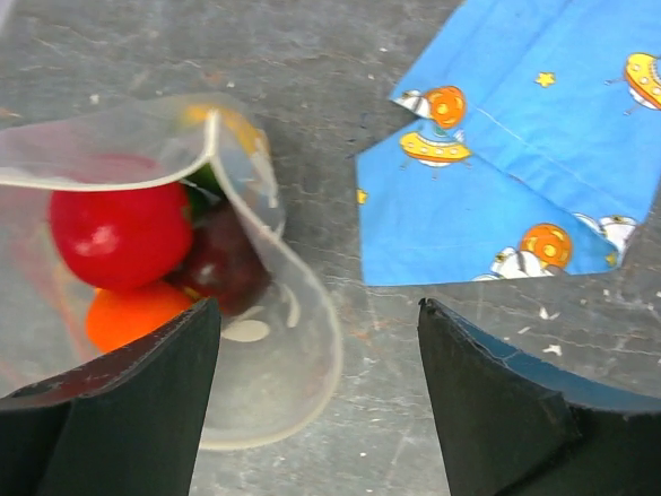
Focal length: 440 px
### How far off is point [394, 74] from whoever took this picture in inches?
13.8 inches

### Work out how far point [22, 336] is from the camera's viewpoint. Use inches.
16.1 inches

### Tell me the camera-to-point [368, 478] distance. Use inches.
12.6 inches

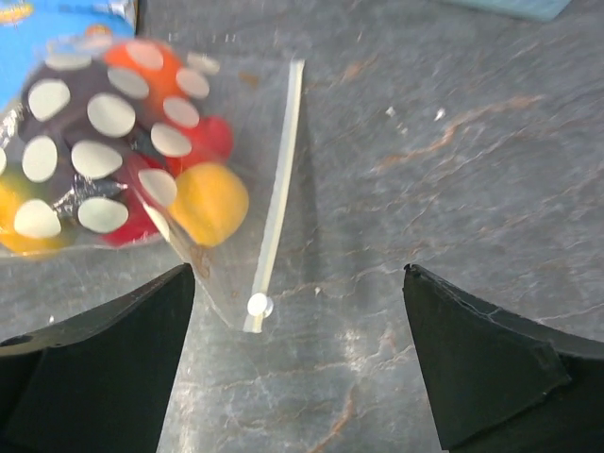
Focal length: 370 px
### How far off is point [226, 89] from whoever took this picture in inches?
14.6 inches

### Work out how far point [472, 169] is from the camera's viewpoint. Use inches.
13.6 inches

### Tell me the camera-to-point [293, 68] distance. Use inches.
14.6 inches

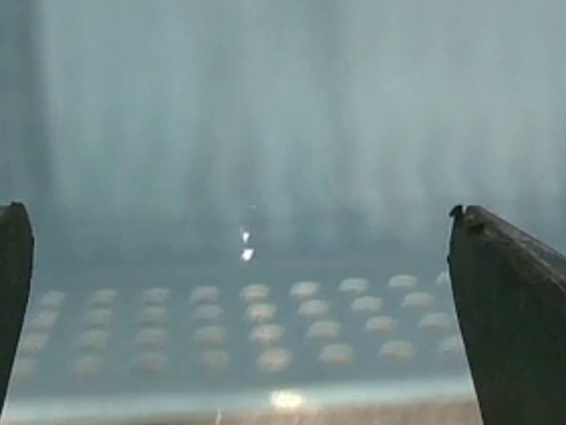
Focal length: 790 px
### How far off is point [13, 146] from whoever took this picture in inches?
9.3 inches

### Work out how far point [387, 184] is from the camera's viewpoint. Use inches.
10.0 inches

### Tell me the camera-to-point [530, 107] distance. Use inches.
10.1 inches

